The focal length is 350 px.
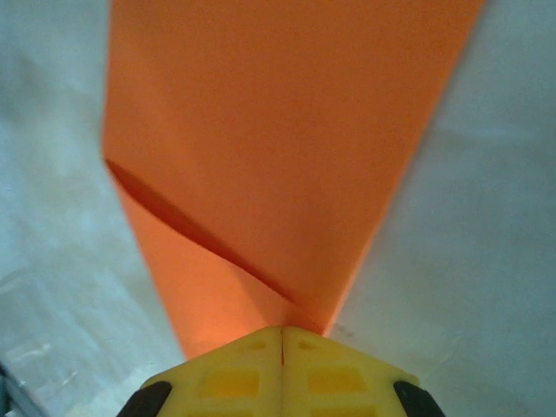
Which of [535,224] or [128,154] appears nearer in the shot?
[535,224]

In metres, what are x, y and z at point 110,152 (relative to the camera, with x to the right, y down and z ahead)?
(-0.059, -0.020, 0.123)

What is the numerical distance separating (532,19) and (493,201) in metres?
0.029

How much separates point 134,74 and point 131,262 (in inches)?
2.71

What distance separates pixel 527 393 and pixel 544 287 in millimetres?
24

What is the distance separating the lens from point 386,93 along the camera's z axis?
0.068 m

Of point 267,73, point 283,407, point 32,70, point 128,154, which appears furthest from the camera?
point 32,70

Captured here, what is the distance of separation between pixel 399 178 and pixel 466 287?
25 millimetres

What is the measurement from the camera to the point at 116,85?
112 millimetres

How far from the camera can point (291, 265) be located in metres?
0.092

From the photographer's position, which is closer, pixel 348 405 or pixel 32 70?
pixel 348 405

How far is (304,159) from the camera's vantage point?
0.081 m

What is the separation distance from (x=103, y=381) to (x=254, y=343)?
5.75 inches

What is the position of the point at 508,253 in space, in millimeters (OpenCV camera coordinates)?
(43, 8, 64)

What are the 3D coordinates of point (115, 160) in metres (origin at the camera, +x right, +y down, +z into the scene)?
(-0.057, -0.017, 0.122)

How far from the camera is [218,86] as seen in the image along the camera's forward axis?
0.293ft

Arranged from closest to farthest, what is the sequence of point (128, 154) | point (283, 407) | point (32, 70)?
point (283, 407) < point (128, 154) < point (32, 70)

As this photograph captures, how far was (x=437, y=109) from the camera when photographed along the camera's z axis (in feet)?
0.210

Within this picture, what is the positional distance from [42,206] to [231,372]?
5.69 inches

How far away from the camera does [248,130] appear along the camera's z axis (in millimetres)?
88

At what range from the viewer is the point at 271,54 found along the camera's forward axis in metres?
0.079

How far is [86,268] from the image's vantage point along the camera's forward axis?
0.157 metres

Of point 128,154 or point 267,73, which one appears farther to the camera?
point 128,154
